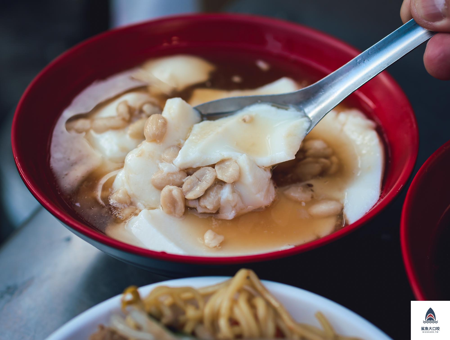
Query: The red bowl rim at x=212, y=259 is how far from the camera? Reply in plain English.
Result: The camera's distance to the red bowl rim at x=212, y=259 comes out to 178 millimeters.
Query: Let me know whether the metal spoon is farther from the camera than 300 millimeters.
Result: No.
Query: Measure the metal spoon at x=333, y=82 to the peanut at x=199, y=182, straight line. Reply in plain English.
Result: The 3D distance between the metal spoon at x=333, y=82 and the peanut at x=199, y=182 comes to 65 millimeters.
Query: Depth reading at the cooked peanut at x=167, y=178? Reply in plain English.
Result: Along the camera's viewing axis, the cooked peanut at x=167, y=178 is 208 millimeters out.
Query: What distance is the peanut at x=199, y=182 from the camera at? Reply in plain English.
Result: The peanut at x=199, y=182 is at a depth of 207 millimeters.
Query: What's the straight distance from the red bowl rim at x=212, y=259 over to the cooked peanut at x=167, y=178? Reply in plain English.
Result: The Euclidean distance from the red bowl rim at x=212, y=259 to the cooked peanut at x=167, y=178 measures 41 millimeters.
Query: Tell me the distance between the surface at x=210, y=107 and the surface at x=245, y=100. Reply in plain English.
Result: Between the surface at x=210, y=107 and the surface at x=245, y=100, the distance is 14 millimeters.
